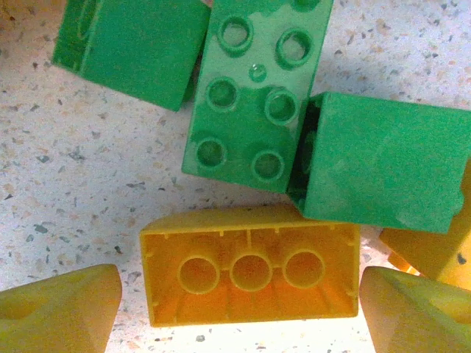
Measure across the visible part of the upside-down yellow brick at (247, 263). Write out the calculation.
Real size ≈ 6.3 cm
Endpoints: (143, 269), (358, 258)
Apparent size = √((358 − 143)² + (269 − 258)²) = 215 px
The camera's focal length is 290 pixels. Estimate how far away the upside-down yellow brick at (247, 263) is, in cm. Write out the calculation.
Distance from the camera = focal length × real size ÷ apparent size = 290 × 6.3 ÷ 215 = 8.5 cm
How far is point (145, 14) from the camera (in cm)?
7.1
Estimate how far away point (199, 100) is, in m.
0.08
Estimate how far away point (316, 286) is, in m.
0.09
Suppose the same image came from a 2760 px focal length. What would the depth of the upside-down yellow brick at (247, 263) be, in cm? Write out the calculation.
Distance from the camera = focal length × real size ÷ apparent size = 2760 × 6.3 ÷ 215 = 80.9 cm
